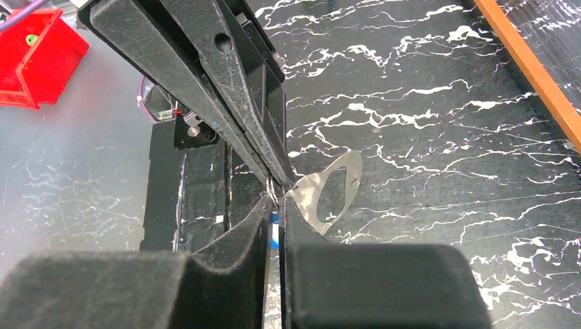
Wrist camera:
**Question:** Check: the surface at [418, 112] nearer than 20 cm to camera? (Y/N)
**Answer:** N

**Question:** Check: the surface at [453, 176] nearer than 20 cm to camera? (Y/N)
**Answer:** N

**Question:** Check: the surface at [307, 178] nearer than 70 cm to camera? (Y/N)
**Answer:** Y

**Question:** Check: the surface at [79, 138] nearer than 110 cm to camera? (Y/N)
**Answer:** Y

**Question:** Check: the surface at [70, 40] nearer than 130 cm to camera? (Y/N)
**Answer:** Y

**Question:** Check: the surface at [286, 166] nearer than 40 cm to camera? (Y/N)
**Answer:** Y

